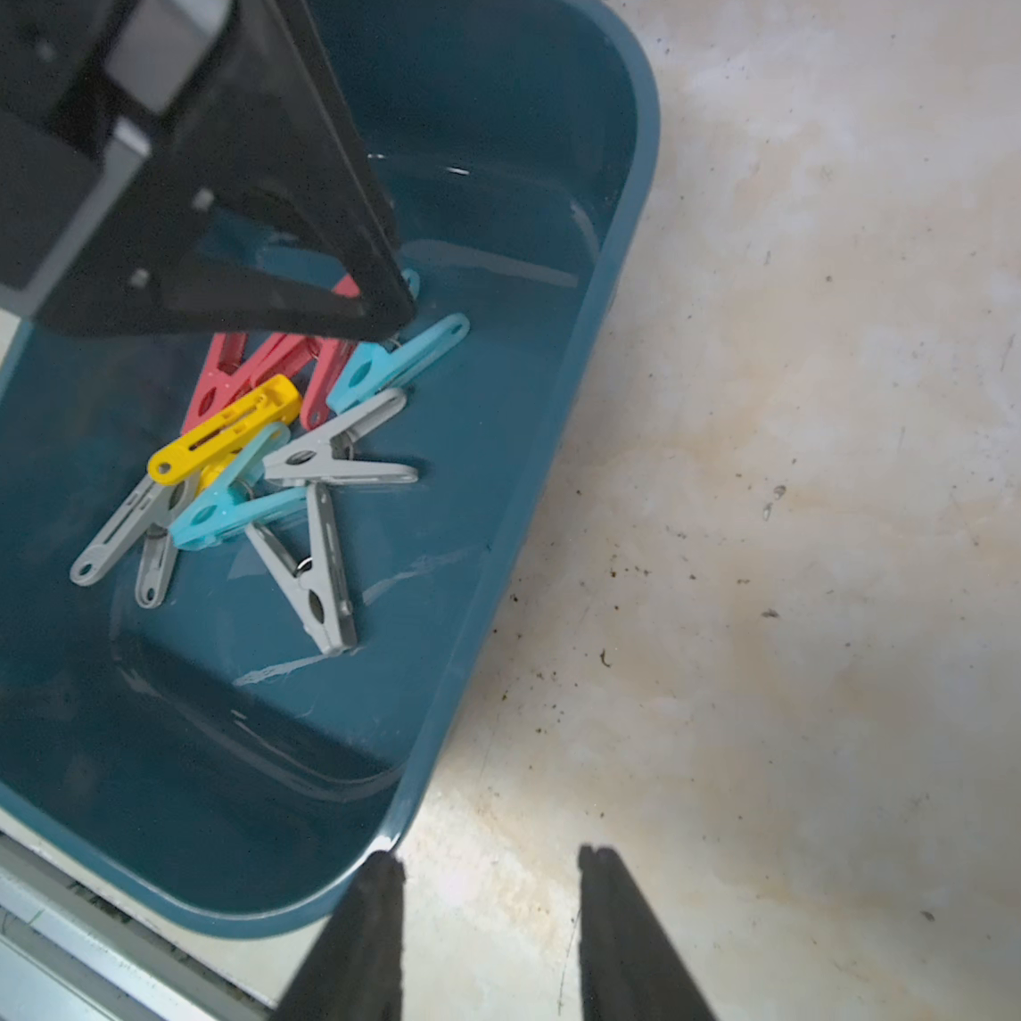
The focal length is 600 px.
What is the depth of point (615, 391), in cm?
20.3
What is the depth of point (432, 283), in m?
0.224
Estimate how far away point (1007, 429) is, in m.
0.176
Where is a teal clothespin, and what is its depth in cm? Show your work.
Location: (378, 368)
Opposite edges: (334, 385), (468, 322)
Span in the image = √((468 − 334)² + (385 − 322)²) = 148 px
Actual span ≈ 5.3 cm
Distance = focal length × actual span / span in the image = 600 × 5.3 / 148 = 21.5 cm
